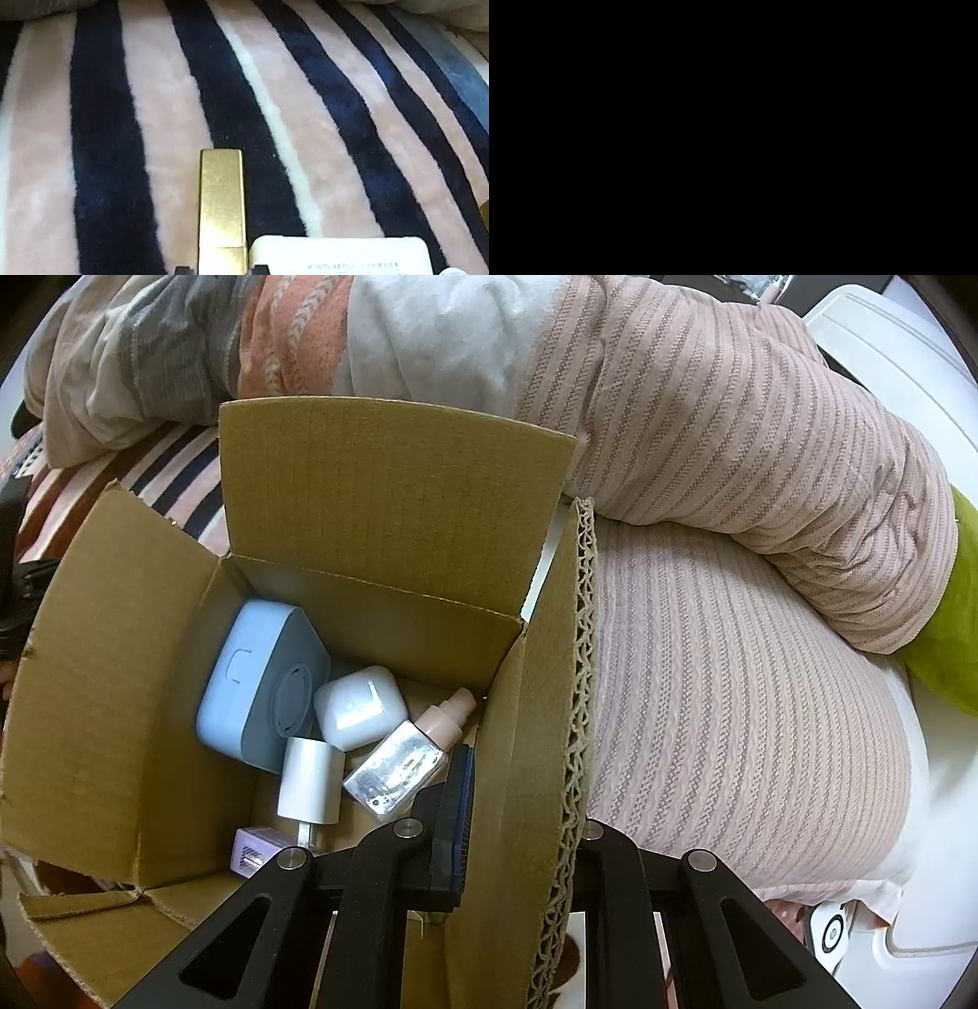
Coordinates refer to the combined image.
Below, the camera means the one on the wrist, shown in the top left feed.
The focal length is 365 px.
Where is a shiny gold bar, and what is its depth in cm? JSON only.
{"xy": [221, 255], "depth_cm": 13.4}
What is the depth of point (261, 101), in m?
0.199
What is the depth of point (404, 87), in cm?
24.5
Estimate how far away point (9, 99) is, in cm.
16.5
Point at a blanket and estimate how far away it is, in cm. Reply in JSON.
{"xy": [32, 196], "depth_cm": 13.9}
